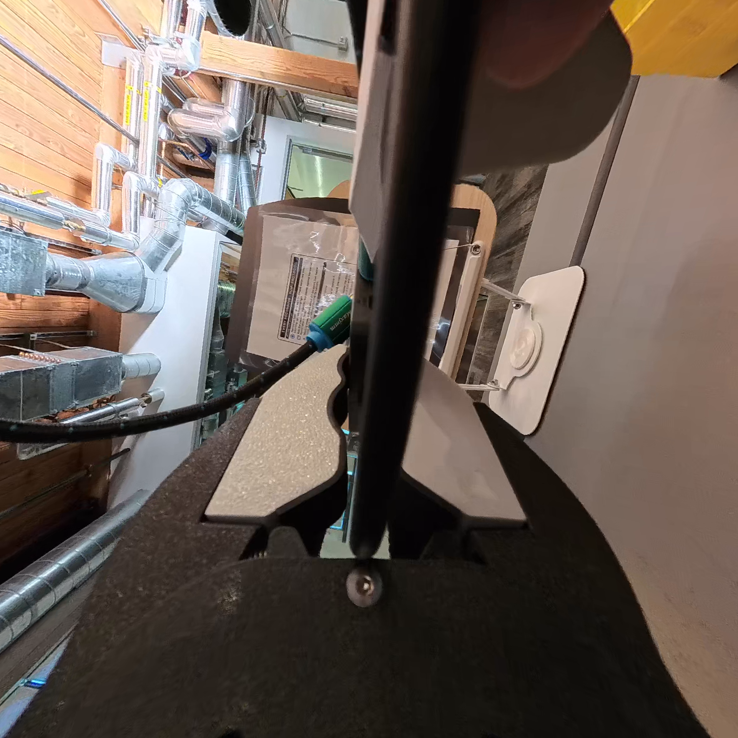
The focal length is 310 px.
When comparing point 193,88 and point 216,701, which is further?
point 193,88

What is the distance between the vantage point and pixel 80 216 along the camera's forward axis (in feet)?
6.849

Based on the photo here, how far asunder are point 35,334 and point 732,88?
3429 millimetres

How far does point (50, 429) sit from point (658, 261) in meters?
0.417

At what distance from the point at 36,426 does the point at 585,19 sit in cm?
17.4

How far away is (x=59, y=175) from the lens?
2295 millimetres

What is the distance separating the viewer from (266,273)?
46.2cm

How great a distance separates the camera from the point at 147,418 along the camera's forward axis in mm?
122

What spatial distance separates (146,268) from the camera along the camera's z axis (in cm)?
242.7

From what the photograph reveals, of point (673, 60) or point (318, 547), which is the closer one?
point (318, 547)

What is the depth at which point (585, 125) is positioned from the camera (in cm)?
7.1

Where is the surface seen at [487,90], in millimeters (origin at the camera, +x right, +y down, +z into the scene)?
(25, -59, 65)

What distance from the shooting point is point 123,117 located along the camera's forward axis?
99.83 inches

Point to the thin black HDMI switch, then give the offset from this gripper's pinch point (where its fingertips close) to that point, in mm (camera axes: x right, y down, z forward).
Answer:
[384,280], offset (4, -5, -97)

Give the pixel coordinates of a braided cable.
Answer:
[159,419]

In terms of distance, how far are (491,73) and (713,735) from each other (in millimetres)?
334

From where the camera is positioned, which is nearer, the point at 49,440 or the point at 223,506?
the point at 223,506

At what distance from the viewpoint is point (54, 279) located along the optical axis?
6.033ft

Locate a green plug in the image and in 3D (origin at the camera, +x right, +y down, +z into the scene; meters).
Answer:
(331,323), at (-0.019, -0.023, 0.155)

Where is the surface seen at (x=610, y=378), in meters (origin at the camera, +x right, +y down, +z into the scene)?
(0.234, 0.009, 0.300)
